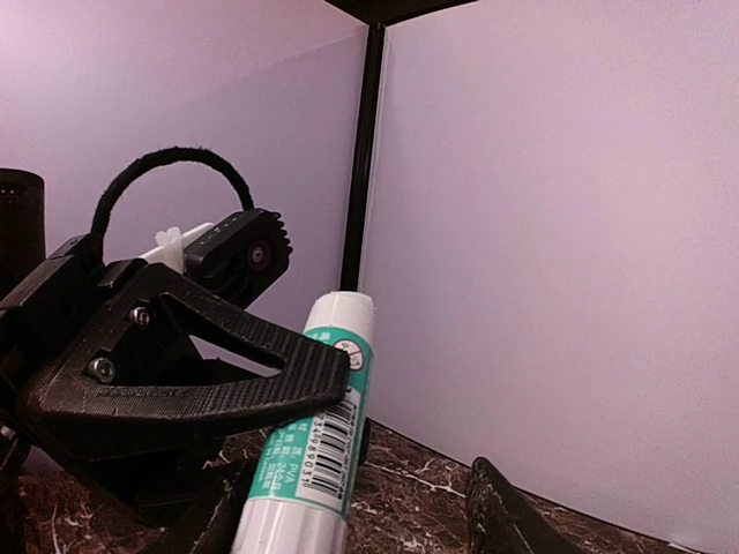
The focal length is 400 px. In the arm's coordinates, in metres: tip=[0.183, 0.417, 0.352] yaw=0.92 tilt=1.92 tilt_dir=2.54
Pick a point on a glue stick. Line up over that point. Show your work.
Glue stick: pixel (296, 508)
Going straight down, the gripper lands at: (360, 478)
Error right in the image ≈ -0.013 m
Error up in the image ≈ -0.025 m
Image right, in the arm's axes = (cos(yaw), sin(yaw)) = (cos(0.92), sin(0.92)) = (0.606, 0.796)
Image up, in the arm's axes = (-sin(yaw), cos(yaw)) = (-0.796, 0.606)
Move = error right × image right + error up × image up = -0.013 × (0.606, 0.796) + (-0.025) × (-0.796, 0.606) = (0.012, -0.025) m
Goal = tip + move = (0.183, 0.417) + (0.012, -0.025) = (0.195, 0.392) m
Distance to move = √(0.012² + (-0.025)²) = 0.028 m
Lined up before moving (within 0.02 m)? 0.028 ≥ 0.02, so no
